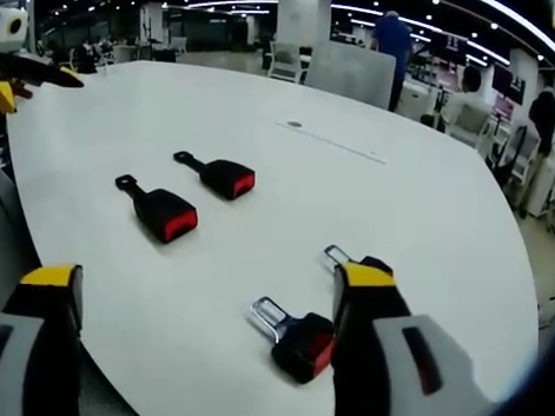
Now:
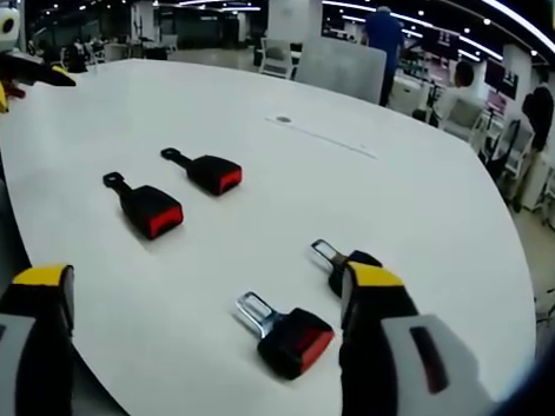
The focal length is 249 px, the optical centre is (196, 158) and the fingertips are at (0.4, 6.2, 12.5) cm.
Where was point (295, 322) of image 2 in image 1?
[308, 326]
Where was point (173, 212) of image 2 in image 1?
[188, 216]
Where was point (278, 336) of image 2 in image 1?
[292, 340]
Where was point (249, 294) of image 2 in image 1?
[263, 298]
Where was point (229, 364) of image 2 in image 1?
[241, 368]
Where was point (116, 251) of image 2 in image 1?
[129, 255]
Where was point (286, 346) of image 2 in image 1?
[299, 350]
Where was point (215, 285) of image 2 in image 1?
[228, 290]
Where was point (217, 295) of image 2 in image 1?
[230, 300]
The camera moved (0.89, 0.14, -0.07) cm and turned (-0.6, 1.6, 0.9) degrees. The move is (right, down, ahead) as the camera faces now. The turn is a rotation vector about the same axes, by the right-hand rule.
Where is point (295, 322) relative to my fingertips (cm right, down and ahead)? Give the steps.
Match in image 1: (308, 326)
Lens distortion: too large to triangulate
Estimated depth ≈ 14.4 cm
Right of the camera ≈ 7.3 cm
Down from the camera ≈ 12.1 cm
From the fingertips = (right, down, depth) - fingertips = (7.3, 12.1, 14.4) - (0.4, 6.2, 12.5) = (6.9, 5.9, 1.9) cm
Between the fingers? no
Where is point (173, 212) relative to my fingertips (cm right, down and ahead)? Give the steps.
Match in image 1: (188, 216)
Lens distortion: small
Corrected for the turn = (188, 216) rotated by (0.6, -1.6, -0.9) degrees = (182, 214)
Disparity in x = 182 - 173 = 9 px, too small to triangulate
Estimated depth ≈ 26.4 cm
Right of the camera ≈ -2.4 cm
Down from the camera ≈ 5.9 cm
From the fingertips = (right, down, depth) - fingertips = (-2.4, 5.9, 26.4) - (0.4, 6.2, 12.5) = (-2.8, -0.3, 13.9) cm
Between the fingers? no
